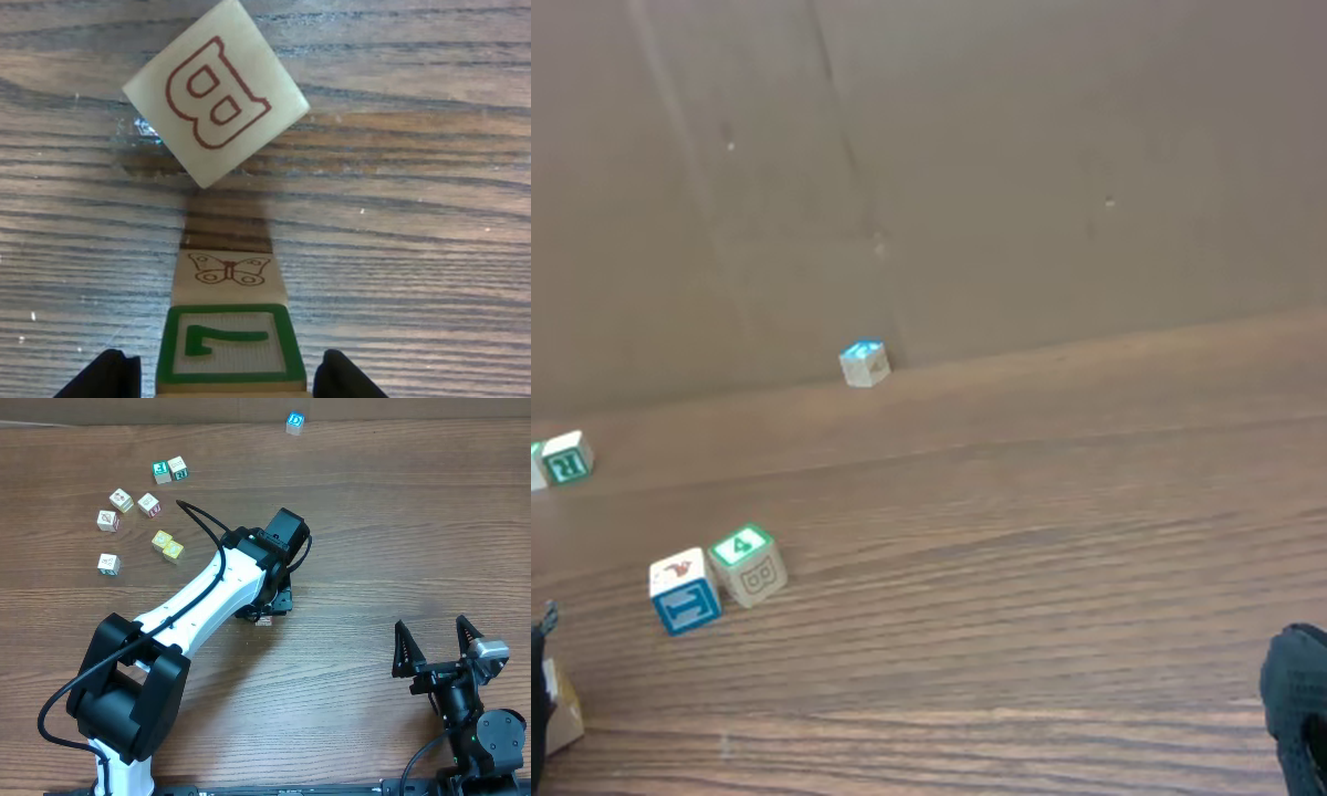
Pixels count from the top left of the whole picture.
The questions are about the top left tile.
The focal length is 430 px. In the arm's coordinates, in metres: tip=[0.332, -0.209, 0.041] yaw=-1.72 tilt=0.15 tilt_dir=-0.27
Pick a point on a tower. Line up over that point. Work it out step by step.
Tower: at (231, 344)
Spot straight below the gripper: (207, 280)
Error right in the picture ≈ 0.005 m
Error up in the picture ≈ 0.009 m, ignoring height (the point only appears below the landing spot because of the viewpoint)
Picture right, in the arm's axes = (cos(yaw), sin(yaw)) = (cos(-1.72), sin(-1.72)) = (-0.149, -0.989)
Picture up, in the arm's axes = (-sin(yaw), cos(yaw)) = (0.989, -0.149)
Move = error right × picture right + error up × picture up = 0.005 × (-0.149, -0.989) + 0.009 × (0.989, -0.149) = (0.008, -0.006) m
New position = tip + move = (0.332, -0.209) + (0.008, -0.006) = (0.340, -0.215) m
Distance to move = √(0.008² + (-0.006)²) = 0.010 m
Lined up before the move (within 0.02 m)? 0.010 < 0.02, so yes
